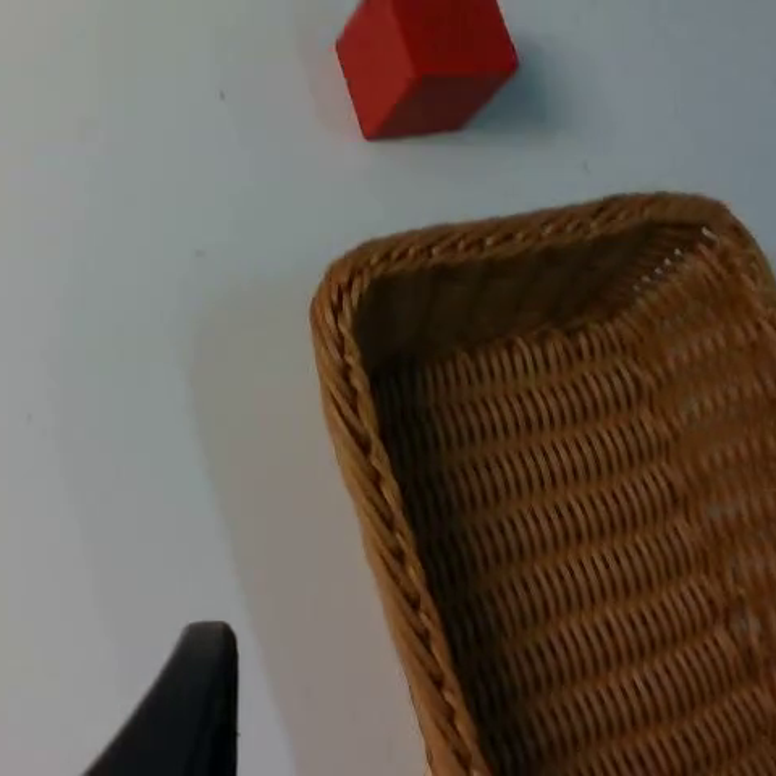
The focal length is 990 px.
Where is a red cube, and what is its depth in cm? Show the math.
Location: (424, 62)
Endpoints: (341, 70), (516, 70)
Span in pixels = 516 - 341 = 175 px
Actual span ≈ 7.3 cm
Distance = focal length · actual span / span in pixels = 990 · 7.3 / 175 = 41.3 cm
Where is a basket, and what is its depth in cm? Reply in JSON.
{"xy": [558, 487], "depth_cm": 39.4}
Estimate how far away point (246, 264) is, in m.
0.393
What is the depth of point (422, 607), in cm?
29.6
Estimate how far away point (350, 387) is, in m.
0.315
